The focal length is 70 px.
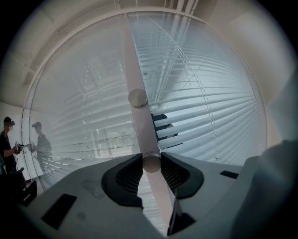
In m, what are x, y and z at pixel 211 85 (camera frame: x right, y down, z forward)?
(0.182, -0.099, 0.157)

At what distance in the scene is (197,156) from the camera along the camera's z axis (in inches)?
5.26

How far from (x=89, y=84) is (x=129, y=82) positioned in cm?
11.9

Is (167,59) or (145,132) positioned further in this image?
(167,59)

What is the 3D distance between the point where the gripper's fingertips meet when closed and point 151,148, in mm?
9

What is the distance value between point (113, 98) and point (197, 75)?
0.225 m

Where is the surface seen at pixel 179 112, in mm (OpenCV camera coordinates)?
(61, -13, 140)

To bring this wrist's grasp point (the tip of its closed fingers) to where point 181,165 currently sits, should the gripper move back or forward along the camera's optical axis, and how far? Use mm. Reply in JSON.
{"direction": "back", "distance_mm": 48}

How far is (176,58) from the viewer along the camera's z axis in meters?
0.162

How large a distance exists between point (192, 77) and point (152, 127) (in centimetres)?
17.0

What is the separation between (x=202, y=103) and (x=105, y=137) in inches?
9.28

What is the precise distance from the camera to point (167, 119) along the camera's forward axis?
13.6 cm

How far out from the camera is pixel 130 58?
13.7 cm

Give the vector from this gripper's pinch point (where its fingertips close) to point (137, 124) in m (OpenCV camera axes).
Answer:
(-0.029, -0.043, 0.011)

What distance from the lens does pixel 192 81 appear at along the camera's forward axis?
15.3 centimetres

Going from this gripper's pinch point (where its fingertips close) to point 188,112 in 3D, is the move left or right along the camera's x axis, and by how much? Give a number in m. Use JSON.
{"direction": "right", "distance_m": 0.075}

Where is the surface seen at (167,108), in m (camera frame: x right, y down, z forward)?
(0.034, -0.020, 0.140)

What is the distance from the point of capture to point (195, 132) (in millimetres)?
138

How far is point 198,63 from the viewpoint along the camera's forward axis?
6.53 inches

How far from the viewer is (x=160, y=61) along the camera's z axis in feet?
0.509

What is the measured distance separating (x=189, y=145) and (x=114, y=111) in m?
0.171

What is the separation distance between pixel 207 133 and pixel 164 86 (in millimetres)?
151

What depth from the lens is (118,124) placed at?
13.0 cm
